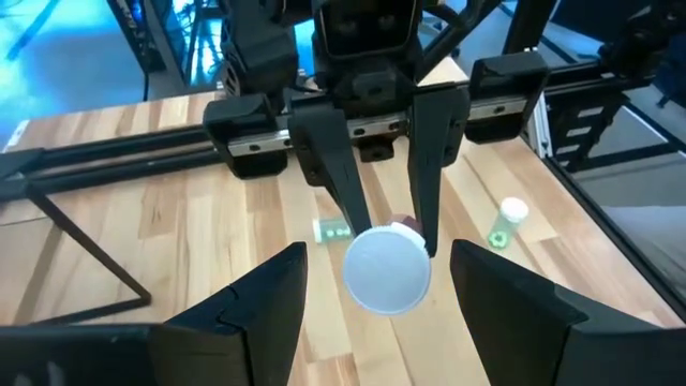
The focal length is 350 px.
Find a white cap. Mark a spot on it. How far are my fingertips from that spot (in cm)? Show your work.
Where the fingertips would meet: at (378, 257), depth ≈ 11.0 cm
White cap: at (387, 266), depth ≈ 10.3 cm
Forward = object depth - fingertip depth = 10.3 - 11.0 = -0.7 cm
Right of the fingertips ≈ 0.2 cm
Down from the fingertips ≈ 0.2 cm
Total distance = √(forward² + right² + down²) = √((-0.7)² + 0.2² + 0.2²) = 0.8 cm
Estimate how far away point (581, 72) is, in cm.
59.3
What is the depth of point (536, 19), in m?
0.450
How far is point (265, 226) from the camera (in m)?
0.419
